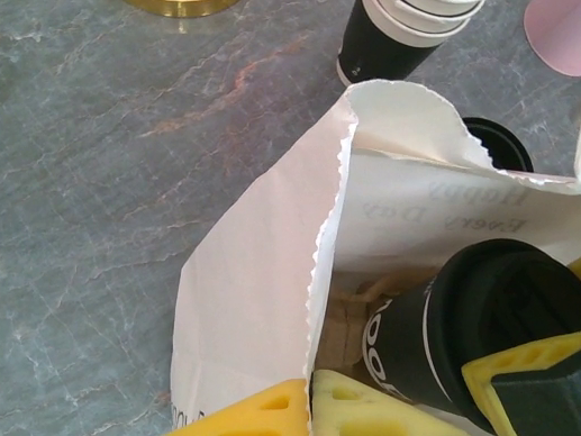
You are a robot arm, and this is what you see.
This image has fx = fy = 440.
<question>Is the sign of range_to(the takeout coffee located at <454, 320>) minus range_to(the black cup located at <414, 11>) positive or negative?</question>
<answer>negative</answer>
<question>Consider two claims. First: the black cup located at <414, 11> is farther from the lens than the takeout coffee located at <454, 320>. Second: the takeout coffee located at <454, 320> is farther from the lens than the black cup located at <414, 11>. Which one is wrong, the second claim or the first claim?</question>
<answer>the second claim</answer>
